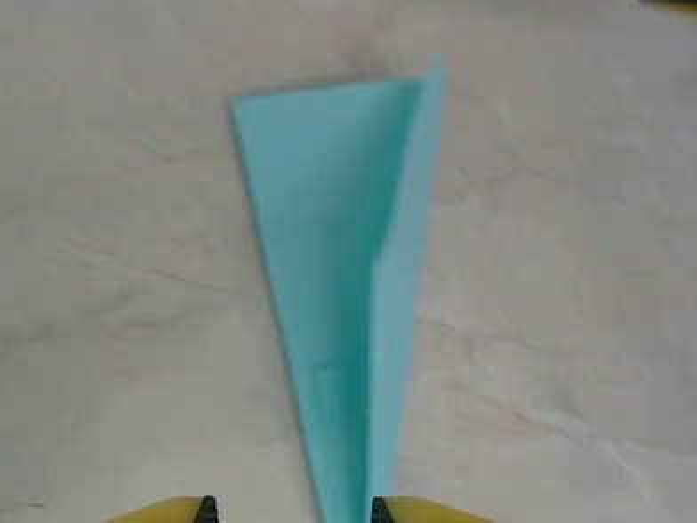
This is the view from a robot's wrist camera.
**Depth of pixel column 664, row 488 from the viewer? (Unit: cm) Roughly is fine.**
32 cm.

**What's the straight distance from pixel column 440, row 351 over to pixel column 530, row 459? (Unit: cm) Roughly is fine.**
Roughly 6 cm in a straight line.

**Which of the two, pixel column 491, row 109 or pixel column 201, row 223, is further from the camera?**
It's pixel column 491, row 109.

**What distance separates pixel column 383, row 18 from the camera? (Unit: cm) Roughly is fine.**
Maybe 30 cm.

**What's the spatial distance between pixel column 201, row 223 and pixel column 379, row 324? (Unit: cm) Roughly is fine.**
I'd say 8 cm.

**How far into the scene is pixel column 440, row 351, counting from the camera? (Unit: cm) Roughly is fine.**
Approximately 27 cm.

**Compute the depth of pixel column 379, row 324 in camera coordinates. (Unit: cm) Roughly is fine.**
Maybe 26 cm.

